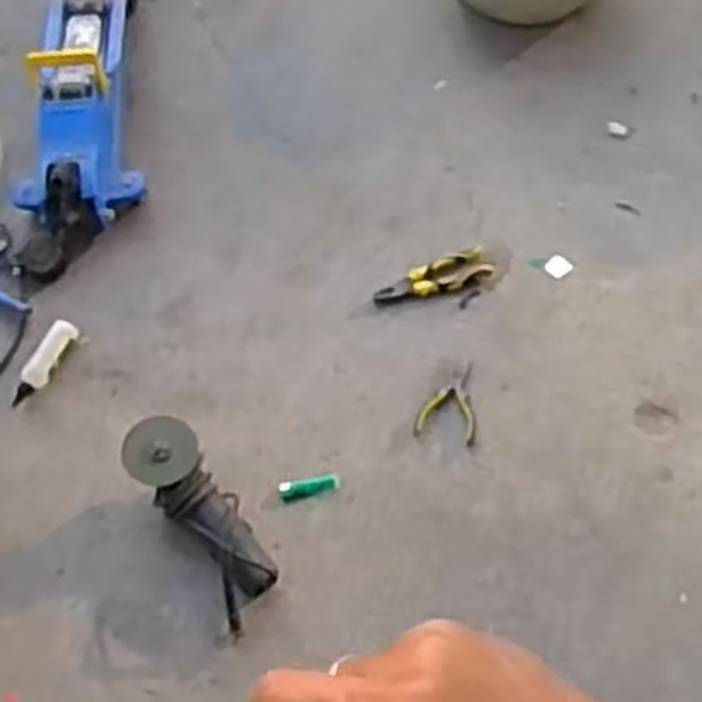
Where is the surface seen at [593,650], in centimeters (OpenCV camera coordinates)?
(31.7, 39.1, 141.4)

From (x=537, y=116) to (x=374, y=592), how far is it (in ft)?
2.732

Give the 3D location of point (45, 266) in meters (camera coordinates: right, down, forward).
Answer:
(-0.465, -0.127, 1.763)

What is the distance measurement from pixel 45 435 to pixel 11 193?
41.4 centimetres

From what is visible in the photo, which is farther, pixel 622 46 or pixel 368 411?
pixel 622 46

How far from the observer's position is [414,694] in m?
0.311

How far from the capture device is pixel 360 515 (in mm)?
1552

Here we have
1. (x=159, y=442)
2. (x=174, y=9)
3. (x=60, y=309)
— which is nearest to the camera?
(x=159, y=442)

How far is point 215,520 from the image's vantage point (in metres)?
1.510

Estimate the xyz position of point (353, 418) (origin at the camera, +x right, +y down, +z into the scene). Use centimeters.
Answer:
(0.5, 10.0, 163.3)

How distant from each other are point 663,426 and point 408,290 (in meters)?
0.437

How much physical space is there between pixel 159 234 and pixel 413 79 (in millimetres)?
495

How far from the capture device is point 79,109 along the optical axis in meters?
1.786

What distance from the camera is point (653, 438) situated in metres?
1.567

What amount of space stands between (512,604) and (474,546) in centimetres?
9.9

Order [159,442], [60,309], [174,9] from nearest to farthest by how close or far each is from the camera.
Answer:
1. [159,442]
2. [60,309]
3. [174,9]

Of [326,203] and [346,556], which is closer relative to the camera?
[346,556]

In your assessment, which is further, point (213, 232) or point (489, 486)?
point (213, 232)

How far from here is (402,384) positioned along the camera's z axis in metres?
1.655

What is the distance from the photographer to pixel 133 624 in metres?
1.520

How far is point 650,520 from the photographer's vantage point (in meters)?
1.509

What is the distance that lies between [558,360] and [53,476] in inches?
29.13

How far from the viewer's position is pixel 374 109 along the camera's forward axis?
1858mm
